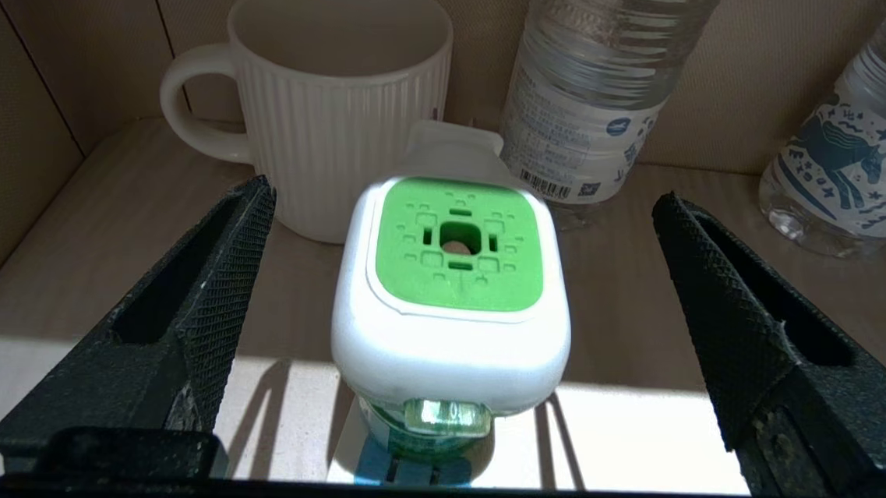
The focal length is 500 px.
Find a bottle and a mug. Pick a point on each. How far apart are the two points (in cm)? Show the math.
Bottle: at (608, 62), depth ≈ 19.4 cm
Mug: at (336, 93), depth ≈ 19.2 cm
Gap across the image ≈ 10.6 cm
Depth gap = 19.4 - 19.2 = 0.2 cm
Distance = √(gap across the image² + depth gap²) = √(10.6² + 0.2²) = 10.6 cm
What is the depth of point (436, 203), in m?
0.116
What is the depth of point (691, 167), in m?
0.310
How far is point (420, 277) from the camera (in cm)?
10.3
